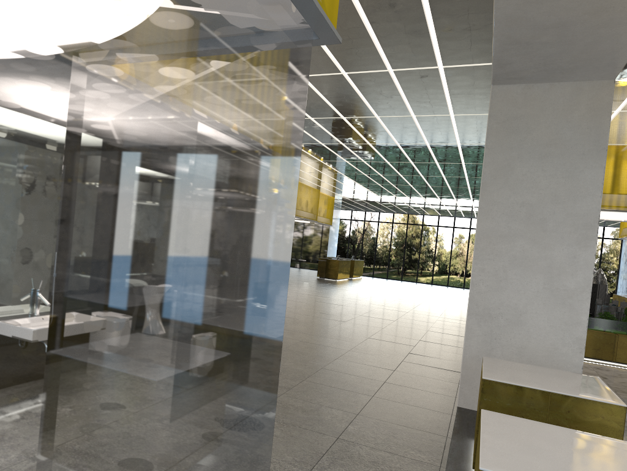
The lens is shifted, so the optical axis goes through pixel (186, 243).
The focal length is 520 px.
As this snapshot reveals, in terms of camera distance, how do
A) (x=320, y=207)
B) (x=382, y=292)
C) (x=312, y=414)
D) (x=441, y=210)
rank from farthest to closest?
(x=441, y=210)
(x=320, y=207)
(x=382, y=292)
(x=312, y=414)

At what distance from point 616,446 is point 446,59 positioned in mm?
7108

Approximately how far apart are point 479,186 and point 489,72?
17034mm

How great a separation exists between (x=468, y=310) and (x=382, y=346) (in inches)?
199

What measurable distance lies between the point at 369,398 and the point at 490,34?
602 centimetres

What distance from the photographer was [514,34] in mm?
6637

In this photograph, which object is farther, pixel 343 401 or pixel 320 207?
pixel 320 207

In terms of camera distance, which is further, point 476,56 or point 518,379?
point 476,56

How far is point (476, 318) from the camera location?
28.4 ft

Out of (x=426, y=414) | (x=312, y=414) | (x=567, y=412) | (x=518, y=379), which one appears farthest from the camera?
(x=426, y=414)

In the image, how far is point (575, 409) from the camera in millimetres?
5498

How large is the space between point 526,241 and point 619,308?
10554 millimetres

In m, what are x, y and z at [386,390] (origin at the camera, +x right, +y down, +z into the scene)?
(3.54, 2.62, 9.28)

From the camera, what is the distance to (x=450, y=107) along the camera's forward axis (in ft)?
40.1

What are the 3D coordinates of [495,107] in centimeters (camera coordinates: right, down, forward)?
(509, -223, 860)

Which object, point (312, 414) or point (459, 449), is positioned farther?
point (312, 414)

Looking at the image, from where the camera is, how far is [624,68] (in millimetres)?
8768

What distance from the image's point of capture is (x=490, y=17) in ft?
24.2

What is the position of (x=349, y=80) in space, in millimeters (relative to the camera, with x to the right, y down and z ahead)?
(3419, -3402, 10936)

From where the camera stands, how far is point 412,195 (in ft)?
102

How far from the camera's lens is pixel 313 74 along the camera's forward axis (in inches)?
419

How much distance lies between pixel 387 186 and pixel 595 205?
2039 cm

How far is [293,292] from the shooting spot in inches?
1018
